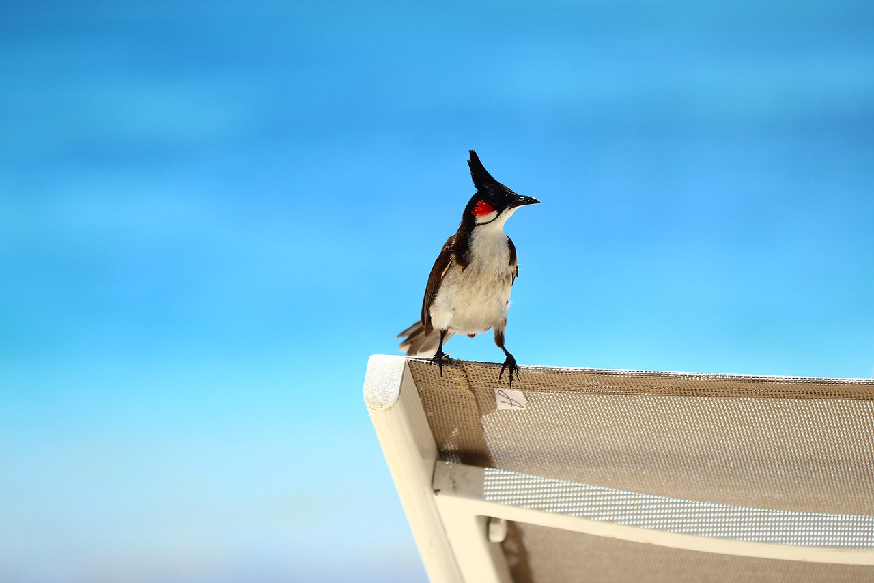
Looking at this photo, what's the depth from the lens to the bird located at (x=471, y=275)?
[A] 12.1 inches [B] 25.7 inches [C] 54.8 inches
[B] 25.7 inches
